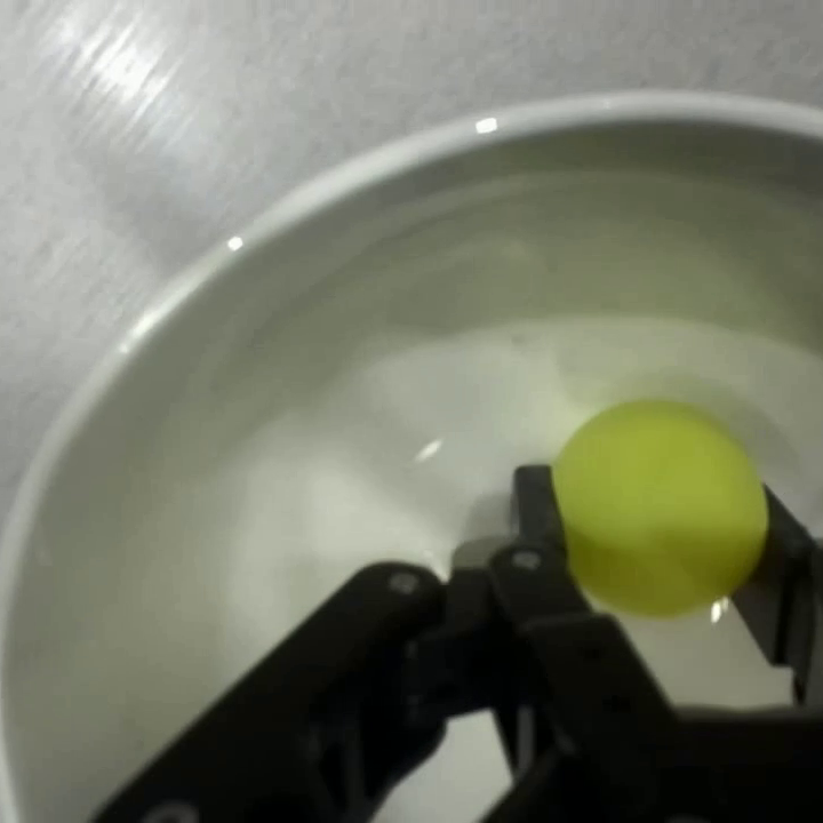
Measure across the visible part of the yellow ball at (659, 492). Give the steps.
True size ≈ 4.0 cm
Opposite edges: (639, 400), (686, 612)
Size in pixels = √((686 - 639)² + (612 - 400)²) = 217 px
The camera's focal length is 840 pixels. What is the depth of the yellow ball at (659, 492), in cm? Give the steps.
Distance = focal length × true size / size in pixels = 840 × 4.0 / 217 = 15.5 cm
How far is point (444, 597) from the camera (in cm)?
12.5
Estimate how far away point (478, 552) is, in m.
0.165
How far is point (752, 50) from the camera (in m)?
0.167
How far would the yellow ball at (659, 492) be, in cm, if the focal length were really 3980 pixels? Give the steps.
Distance = focal length × true size / size in pixels = 3980 × 4.0 / 217 = 73.4 cm
